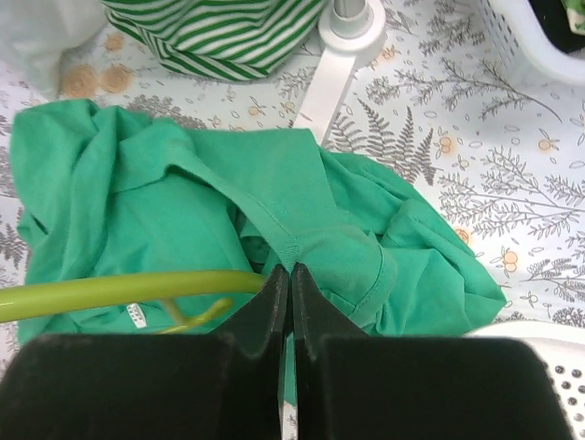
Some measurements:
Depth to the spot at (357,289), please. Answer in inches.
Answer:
Roughly 6.9in.
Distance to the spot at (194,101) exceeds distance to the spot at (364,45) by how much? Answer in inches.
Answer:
Roughly 1.8in.
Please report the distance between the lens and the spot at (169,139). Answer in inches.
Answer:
Roughly 11.5in.
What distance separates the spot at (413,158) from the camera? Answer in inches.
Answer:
Roughly 12.4in.
